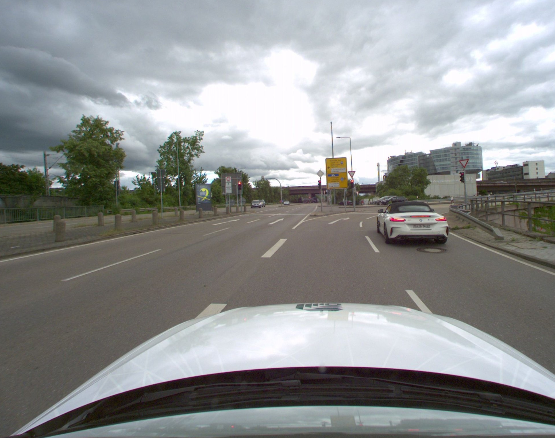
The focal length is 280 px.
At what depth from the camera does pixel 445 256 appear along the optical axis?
21.2 feet

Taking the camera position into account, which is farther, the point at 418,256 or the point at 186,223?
the point at 186,223

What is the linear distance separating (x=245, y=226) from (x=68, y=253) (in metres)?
7.37

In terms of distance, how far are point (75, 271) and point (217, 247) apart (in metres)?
3.32

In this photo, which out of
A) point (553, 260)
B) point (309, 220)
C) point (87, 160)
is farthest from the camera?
point (87, 160)

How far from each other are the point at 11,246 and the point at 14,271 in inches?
180

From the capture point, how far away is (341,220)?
17354mm

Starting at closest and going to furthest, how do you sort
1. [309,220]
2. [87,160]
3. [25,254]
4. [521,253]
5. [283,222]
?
[521,253] → [25,254] → [283,222] → [309,220] → [87,160]

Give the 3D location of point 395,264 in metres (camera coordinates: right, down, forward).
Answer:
(2.69, 1.01, 6.08)

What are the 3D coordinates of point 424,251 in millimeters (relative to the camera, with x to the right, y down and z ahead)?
(4028, 887, 7193)

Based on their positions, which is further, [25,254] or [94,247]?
[94,247]

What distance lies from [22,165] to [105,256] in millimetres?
46156

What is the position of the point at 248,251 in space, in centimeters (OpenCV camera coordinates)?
(-76, 89, 812)

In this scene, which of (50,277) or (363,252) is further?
(363,252)

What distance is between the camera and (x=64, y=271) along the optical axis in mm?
6814

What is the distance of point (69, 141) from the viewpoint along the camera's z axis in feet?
102

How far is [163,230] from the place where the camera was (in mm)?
14603

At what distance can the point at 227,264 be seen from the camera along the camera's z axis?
674 cm

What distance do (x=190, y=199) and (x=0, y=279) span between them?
48.5 meters

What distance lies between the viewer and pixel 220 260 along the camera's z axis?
7.14m

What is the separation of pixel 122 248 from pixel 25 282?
3468 mm

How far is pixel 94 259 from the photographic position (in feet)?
26.0

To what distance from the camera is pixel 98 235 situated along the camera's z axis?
12194 millimetres
